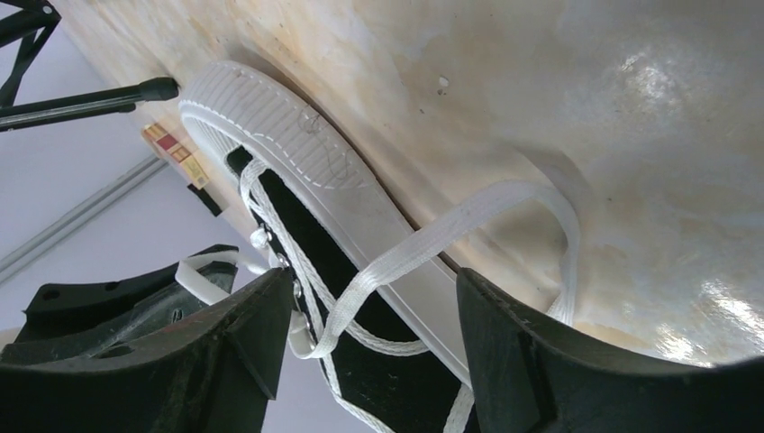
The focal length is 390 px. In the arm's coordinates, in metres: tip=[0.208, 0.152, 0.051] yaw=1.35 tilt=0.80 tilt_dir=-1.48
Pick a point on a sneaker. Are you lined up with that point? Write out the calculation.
Sneaker: at (335, 232)
Where the gripper would land if lowered vertically: (371, 272)
Error right in the image ~ -0.026 m
Error up in the image ~ -0.008 m (measured in the arm's xy plane; from this camera angle, the point appears above the landing spot)
Image right, in the arm's axes = (cos(yaw), sin(yaw)) = (cos(1.35), sin(1.35)) = (0.219, 0.976)
Image up, in the arm's axes = (-sin(yaw), cos(yaw)) = (-0.976, 0.219)
Move = error right * image right + error up * image up = -0.026 * (0.219, 0.976) + (-0.008) * (-0.976, 0.219) = (0.002, -0.027) m
Goal = tip + move = (0.208, 0.152) + (0.002, -0.027) = (0.210, 0.125) m
Distance to move = sqrt(0.002**2 + (-0.027)**2) = 0.027 m
Lined up (within 0.02 m)? 0.027 >= 0.02, so no
